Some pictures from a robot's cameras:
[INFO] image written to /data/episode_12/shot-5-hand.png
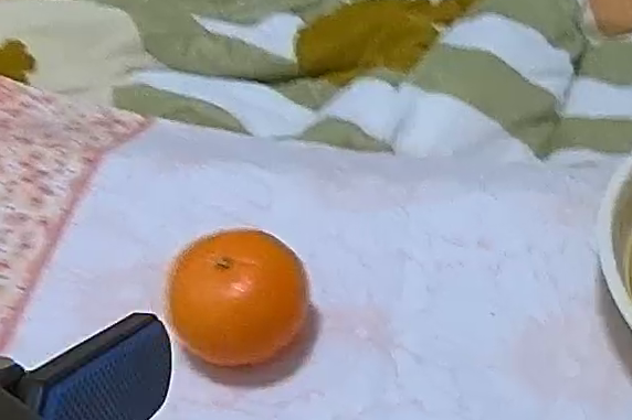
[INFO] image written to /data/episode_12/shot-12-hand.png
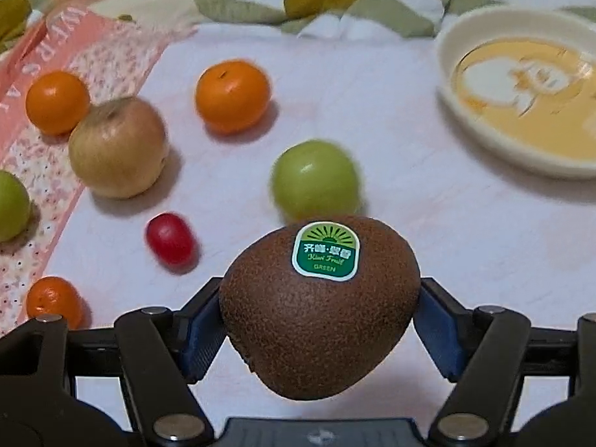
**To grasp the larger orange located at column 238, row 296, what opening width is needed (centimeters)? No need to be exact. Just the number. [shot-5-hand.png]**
6

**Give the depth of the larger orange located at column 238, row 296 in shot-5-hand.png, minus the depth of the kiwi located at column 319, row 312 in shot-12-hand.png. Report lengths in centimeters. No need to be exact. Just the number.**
20

